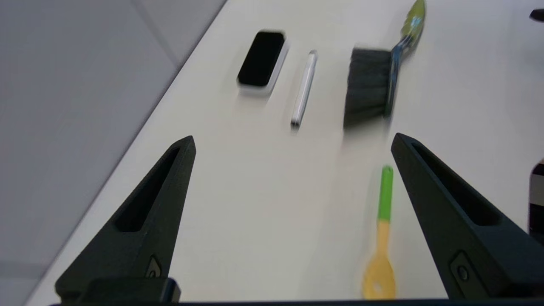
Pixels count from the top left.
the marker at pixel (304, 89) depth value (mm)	453
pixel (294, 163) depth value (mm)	403
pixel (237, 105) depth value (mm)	477
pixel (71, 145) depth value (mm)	399
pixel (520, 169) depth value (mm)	329
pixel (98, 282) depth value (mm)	58
